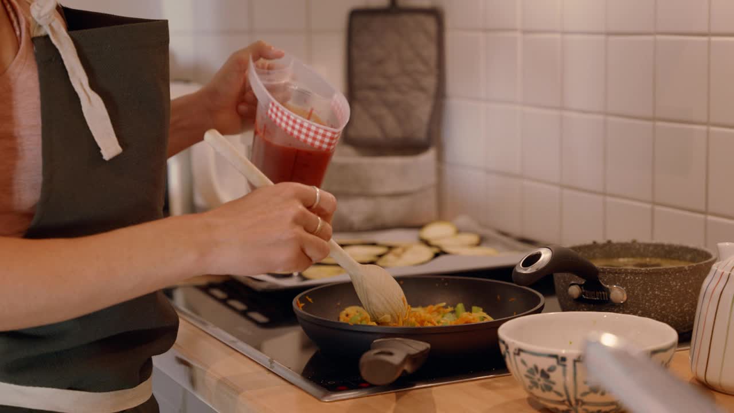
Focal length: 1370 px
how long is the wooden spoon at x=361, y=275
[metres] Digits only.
0.29
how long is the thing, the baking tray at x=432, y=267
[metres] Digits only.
0.40
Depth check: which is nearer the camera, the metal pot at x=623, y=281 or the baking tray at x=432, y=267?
metal pot
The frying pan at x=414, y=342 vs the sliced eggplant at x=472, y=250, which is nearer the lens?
frying pan
